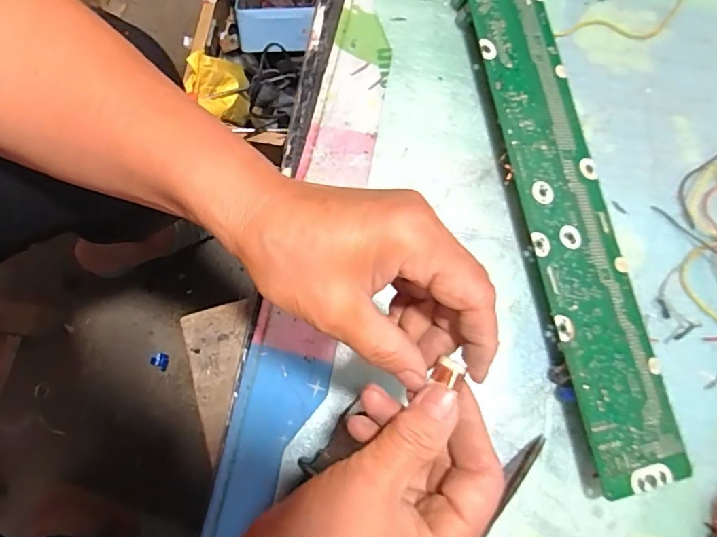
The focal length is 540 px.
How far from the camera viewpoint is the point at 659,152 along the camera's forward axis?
1.606 ft

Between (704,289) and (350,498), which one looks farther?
(704,289)

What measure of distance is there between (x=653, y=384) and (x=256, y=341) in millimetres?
313

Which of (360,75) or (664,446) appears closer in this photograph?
(664,446)

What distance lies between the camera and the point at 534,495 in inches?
16.61

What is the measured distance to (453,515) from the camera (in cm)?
22.8

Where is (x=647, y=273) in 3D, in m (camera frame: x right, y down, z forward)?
(0.238, 0.003, 0.463)

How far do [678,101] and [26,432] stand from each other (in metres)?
0.82

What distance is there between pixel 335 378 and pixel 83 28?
0.978 ft

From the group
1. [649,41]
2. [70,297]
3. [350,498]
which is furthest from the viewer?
[70,297]

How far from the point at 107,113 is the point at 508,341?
1.107ft

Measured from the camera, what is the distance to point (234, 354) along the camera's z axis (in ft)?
1.48

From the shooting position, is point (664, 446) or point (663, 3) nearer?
point (664, 446)

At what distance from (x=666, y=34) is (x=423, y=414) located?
474 mm

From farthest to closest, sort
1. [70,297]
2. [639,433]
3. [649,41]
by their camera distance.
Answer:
1. [70,297]
2. [649,41]
3. [639,433]

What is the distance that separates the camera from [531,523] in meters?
0.42

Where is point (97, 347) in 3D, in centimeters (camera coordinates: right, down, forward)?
(-35.6, 10.6, 71.1)

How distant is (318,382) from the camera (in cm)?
43.0

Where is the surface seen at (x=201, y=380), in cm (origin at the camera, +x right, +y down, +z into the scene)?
(-13.2, 9.3, 44.3)

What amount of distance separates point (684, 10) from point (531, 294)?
1.052 ft

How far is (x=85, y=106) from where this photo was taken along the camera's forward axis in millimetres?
253

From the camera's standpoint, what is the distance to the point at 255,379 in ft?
1.42

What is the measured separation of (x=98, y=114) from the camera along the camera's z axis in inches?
9.93
